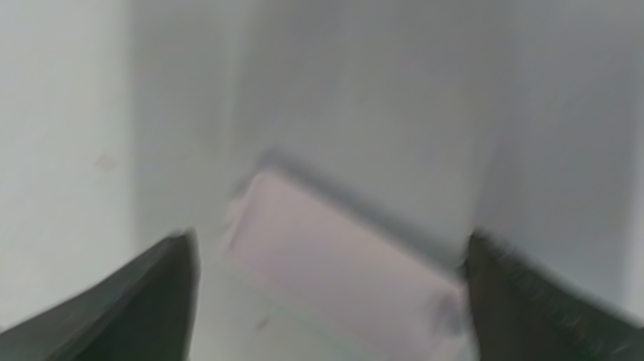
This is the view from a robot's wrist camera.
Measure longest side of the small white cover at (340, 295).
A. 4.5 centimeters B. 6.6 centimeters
B.
